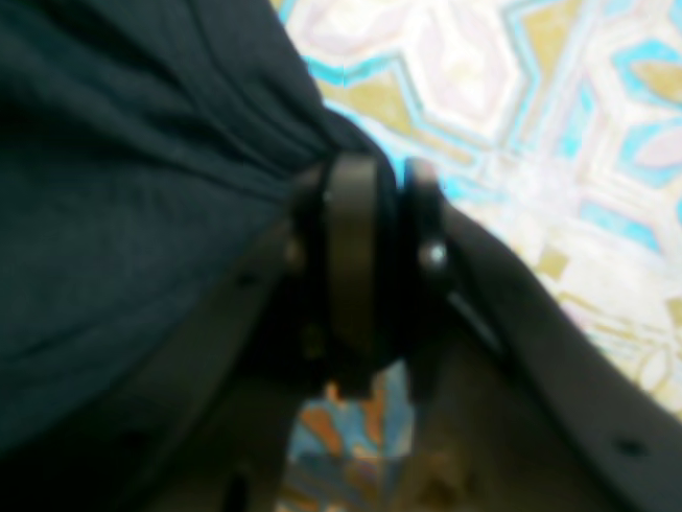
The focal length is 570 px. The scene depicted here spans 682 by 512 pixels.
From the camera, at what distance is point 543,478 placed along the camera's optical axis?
64 mm

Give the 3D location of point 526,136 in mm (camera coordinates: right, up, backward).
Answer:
(48, 31, -143)

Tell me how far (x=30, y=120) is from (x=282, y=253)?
100 millimetres

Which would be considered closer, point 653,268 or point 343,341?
point 343,341

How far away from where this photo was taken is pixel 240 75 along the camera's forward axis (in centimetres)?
14.3

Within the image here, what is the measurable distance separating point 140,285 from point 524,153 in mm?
103

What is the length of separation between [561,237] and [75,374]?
0.13 meters

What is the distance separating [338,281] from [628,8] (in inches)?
4.23

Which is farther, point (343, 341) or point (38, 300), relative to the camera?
point (38, 300)

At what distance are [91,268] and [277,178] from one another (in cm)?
5.3

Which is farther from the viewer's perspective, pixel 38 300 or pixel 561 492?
pixel 38 300

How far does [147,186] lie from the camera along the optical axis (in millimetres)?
149

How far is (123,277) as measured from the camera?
5.87 inches

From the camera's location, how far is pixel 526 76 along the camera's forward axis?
0.14m

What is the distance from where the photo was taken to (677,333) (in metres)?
0.14

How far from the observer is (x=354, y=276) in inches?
3.76

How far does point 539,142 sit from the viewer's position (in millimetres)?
142

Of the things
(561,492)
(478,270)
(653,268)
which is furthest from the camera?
(653,268)

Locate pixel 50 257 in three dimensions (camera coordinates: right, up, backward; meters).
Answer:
(-0.074, 0.000, -0.153)

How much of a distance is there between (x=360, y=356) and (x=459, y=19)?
9.6 cm

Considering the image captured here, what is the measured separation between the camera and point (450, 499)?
0.15 m

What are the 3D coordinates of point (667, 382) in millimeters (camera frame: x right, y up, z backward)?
(79, -31, -135)

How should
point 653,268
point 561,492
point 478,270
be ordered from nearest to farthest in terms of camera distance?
point 561,492
point 478,270
point 653,268
